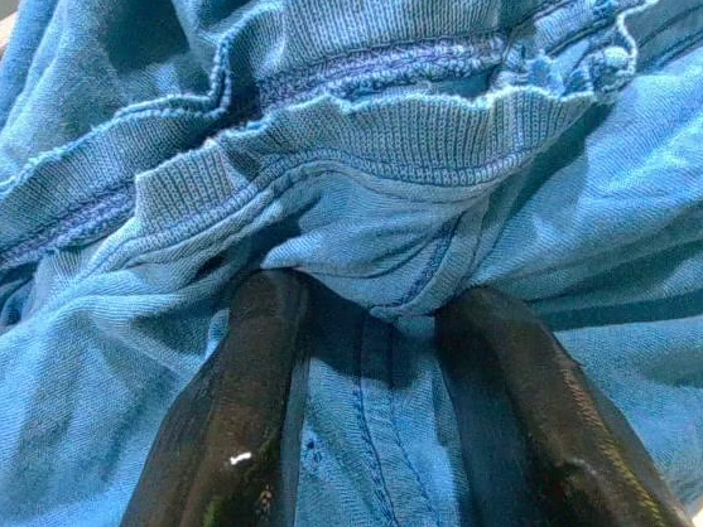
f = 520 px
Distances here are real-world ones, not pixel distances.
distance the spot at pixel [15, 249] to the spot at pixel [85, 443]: 38 millimeters
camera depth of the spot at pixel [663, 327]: 95 millimeters
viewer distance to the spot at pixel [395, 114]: 68 millimeters
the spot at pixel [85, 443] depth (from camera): 92 millimeters
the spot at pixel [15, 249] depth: 95 millimeters
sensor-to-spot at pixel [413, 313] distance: 97 millimeters
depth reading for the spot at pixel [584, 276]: 95 millimeters
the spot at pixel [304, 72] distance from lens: 74 millimeters
